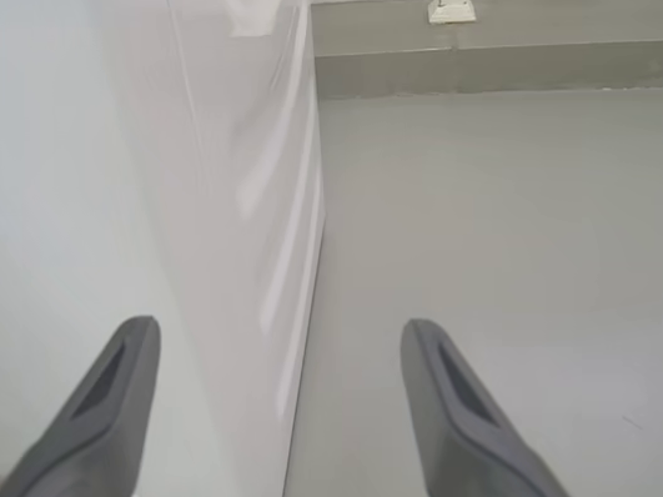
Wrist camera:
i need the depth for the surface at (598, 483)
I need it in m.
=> 0.488
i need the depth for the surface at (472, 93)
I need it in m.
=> 1.052
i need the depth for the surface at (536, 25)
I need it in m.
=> 1.071
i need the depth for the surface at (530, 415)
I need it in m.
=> 0.543
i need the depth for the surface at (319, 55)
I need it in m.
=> 1.047
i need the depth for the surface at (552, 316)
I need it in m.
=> 0.639
